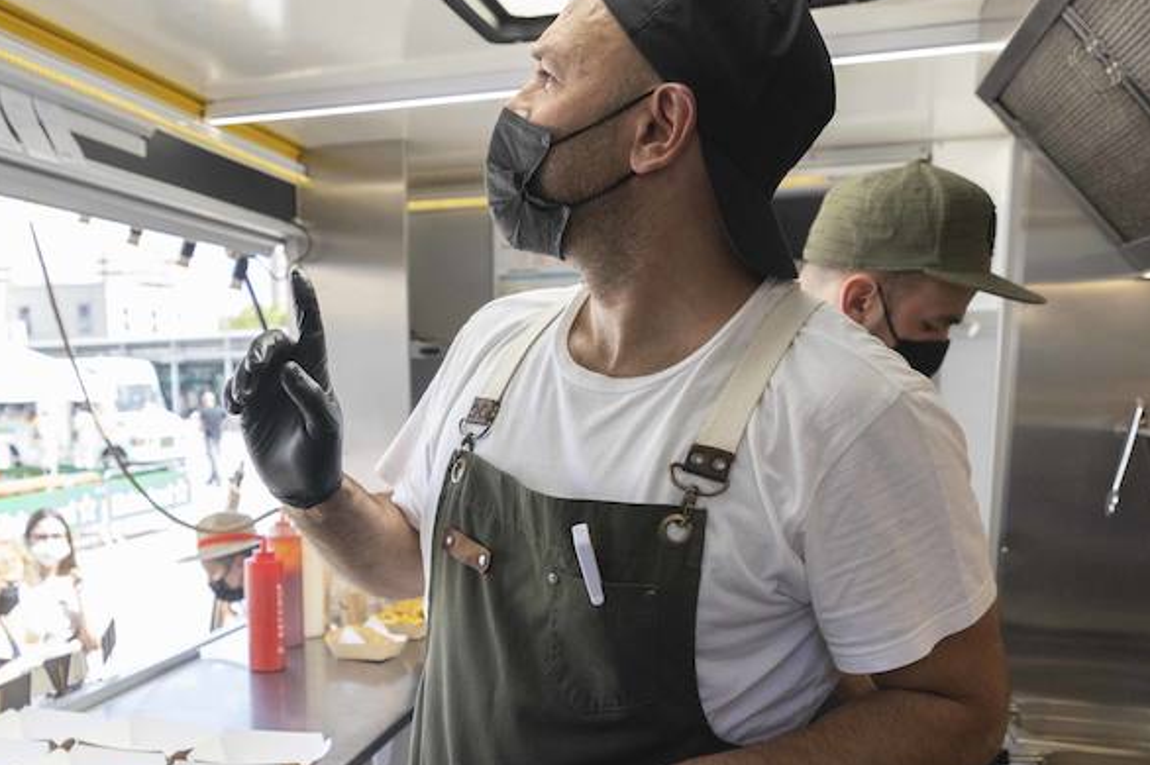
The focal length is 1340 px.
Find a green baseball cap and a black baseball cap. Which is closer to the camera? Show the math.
Green baseball cap: pixel (911, 230), depth ≈ 130.3 cm
Black baseball cap: pixel (731, 67), depth ≈ 83.7 cm
Compare the depths: 83.7 < 130.3
Closer: black baseball cap
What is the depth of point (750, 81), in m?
0.84
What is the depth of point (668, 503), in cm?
82.7
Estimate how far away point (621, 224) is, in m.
0.87
